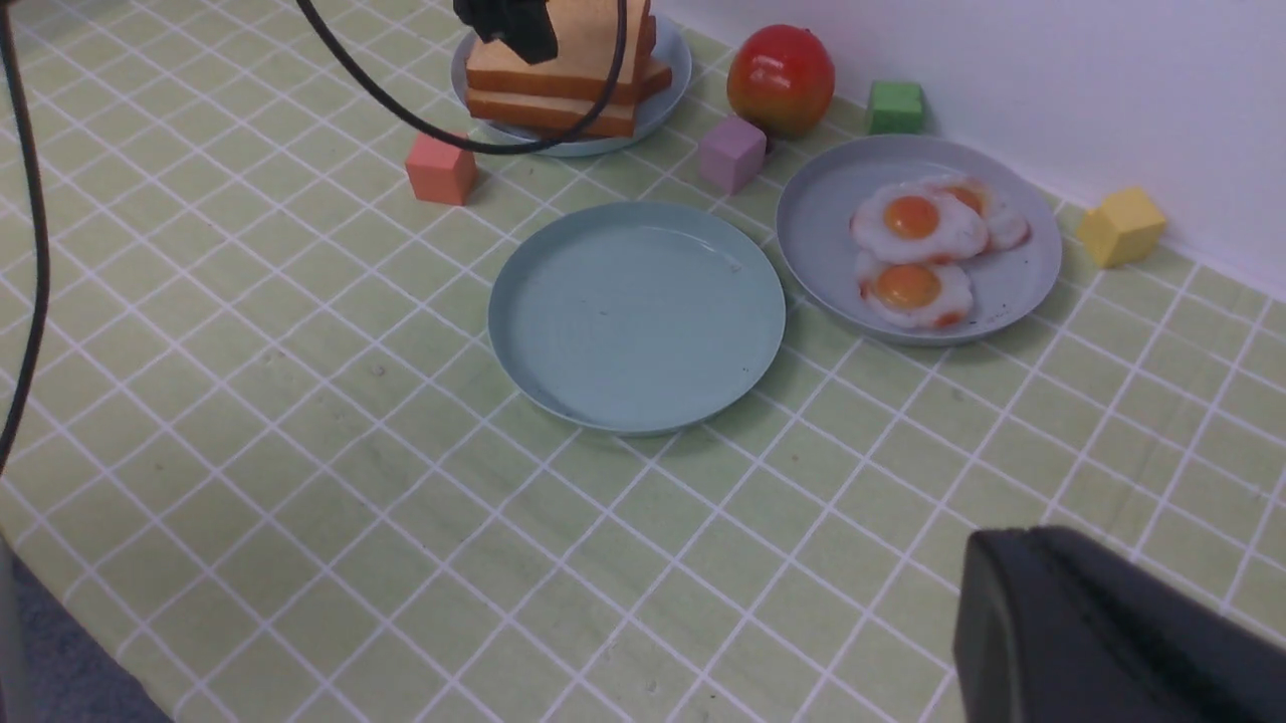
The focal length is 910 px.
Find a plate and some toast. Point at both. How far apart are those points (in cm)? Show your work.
Plate: pixel (636, 309), depth ≈ 58.8 cm
Toast: pixel (569, 78), depth ≈ 63.2 cm
Difference in the image plane ≈ 17.0 cm
Depth difference = 63.2 − 58.8 = 4.4 cm
Straight-line distance = √(difference in the image plane² + depth difference²) = √(17.0² + 4.4²) = 17.6 cm
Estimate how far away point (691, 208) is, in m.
0.616
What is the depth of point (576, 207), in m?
0.647
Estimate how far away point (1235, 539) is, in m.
0.495
